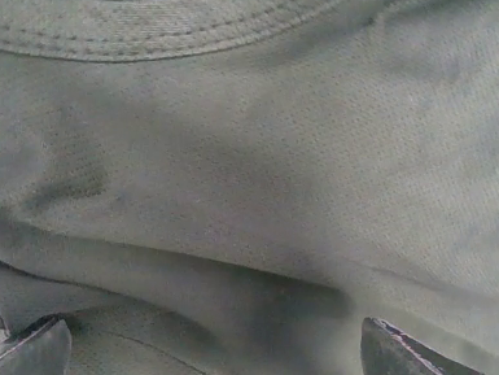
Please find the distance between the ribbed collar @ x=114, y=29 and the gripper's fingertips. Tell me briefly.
3.3 inches.
